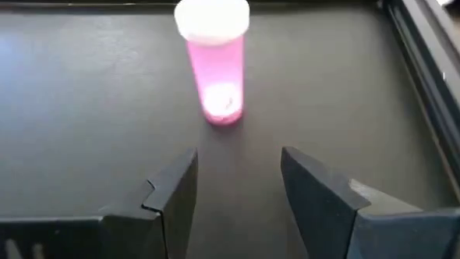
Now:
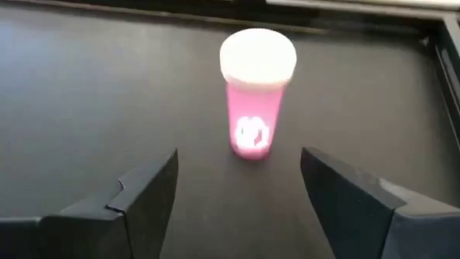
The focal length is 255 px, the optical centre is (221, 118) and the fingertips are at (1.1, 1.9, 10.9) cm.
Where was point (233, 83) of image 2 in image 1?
[193, 41]
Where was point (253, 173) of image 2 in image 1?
[229, 142]
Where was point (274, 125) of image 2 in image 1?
[242, 82]
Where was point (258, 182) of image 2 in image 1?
[235, 151]
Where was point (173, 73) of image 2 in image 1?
[144, 60]
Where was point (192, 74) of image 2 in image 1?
[162, 58]
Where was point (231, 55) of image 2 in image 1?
[187, 15]
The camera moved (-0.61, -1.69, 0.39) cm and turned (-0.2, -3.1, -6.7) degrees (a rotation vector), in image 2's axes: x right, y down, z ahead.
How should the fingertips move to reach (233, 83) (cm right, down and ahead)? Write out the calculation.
In image 1: (193, 41)
Lens distortion: small
Corrected for the turn = (193, 41) rotated by (0.2, 3.1, 6.7) degrees = (216, 38)
Parallax in y = 38 - 83 = -45 px
Pixels from centre = 38 - 118 = -80 px
Depth = (focal length * move down - pixels from centre * move ahead) / parallax = (255 * (-1.69) - (-80) * 0.39) / (-45) = (-430.95 - (-31.2)) / (-45) = -399.75 / (-45) = 8.9 cm
Right of the camera = (x - centre x) * depth / focal length = (233 - 221) * 8.9 / 255 = 0.4 cm
Down from the camera = (y - centre y) * depth / focal length = (83 - 118) * 8.9 / 255 = -1.2 cm
Offset = (right, down, depth) - fingertips = (0.4, -1.2, 8.9) - (1.1, 1.9, 10.9) = (-0.7, -3.1, -2.0) cm
Is that point where the fingertips would close? no
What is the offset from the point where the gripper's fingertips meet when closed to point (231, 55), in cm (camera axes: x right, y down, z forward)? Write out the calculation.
In image 1: (187, 15)
Lens distortion: small
Corrected for the turn = (187, 15) rotated by (0.2, 3.1, 6.7) degrees = (213, 12)
Parallax in y = 12 - 55 = -43 px
Pixels from centre = 12 - 118 = -106 px
Depth = (focal length * move down - pixels from centre * move ahead) / parallax = (255 * (-1.69) - (-106) * 0.39) / (-43) = (-430.95 - (-41.34)) / (-43) = -389.61 / (-43) = 9.1 cm
Right of the camera = (x - centre x) * depth / focal length = (231 - 221) * 9.1 / 255 = 0.4 cm
Down from the camera = (y - centre y) * depth / focal length = (55 - 118) * 9.1 / 255 = -2.2 cm
Offset = (right, down, depth) - fingertips = (0.4, -2.2, 9.1) - (1.1, 1.9, 10.9) = (-0.7, -4.1, -1.8) cm
Is that point where the fingertips would close? no
